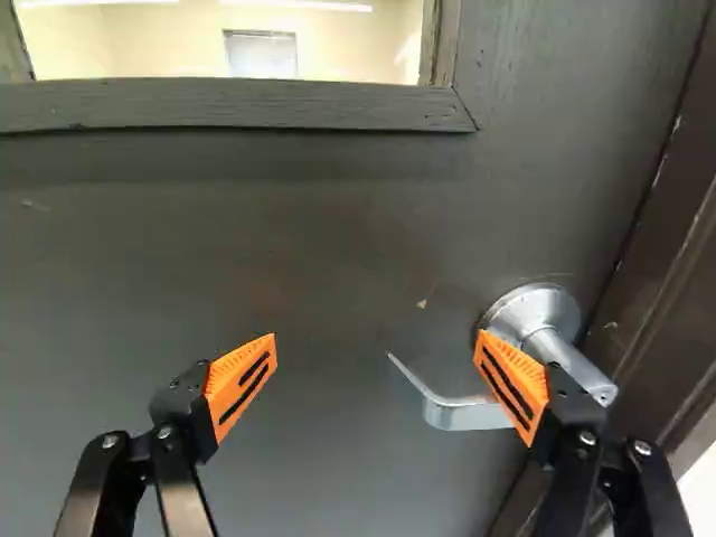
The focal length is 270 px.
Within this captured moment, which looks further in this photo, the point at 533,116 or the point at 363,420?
the point at 363,420

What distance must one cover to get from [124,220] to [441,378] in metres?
0.26

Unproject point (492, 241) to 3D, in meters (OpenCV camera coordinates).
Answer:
(0.091, -0.028, 0.193)

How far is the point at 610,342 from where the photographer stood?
8.51 inches

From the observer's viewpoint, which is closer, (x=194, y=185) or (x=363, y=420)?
(x=194, y=185)

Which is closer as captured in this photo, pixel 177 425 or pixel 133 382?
pixel 177 425

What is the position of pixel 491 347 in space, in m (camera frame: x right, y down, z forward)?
(0.075, 0.041, 0.161)

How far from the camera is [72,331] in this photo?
17.7 cm

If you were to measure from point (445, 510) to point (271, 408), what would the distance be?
0.940 feet

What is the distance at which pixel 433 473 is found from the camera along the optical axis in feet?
0.98

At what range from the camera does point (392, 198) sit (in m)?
0.17

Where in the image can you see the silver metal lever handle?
[458,413]

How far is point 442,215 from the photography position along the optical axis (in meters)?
0.18

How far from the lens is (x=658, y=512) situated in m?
0.07

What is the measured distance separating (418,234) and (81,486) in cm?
19.2

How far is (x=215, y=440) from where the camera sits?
121 millimetres

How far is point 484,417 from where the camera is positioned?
8.84 inches

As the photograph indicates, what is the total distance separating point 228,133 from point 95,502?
0.17m
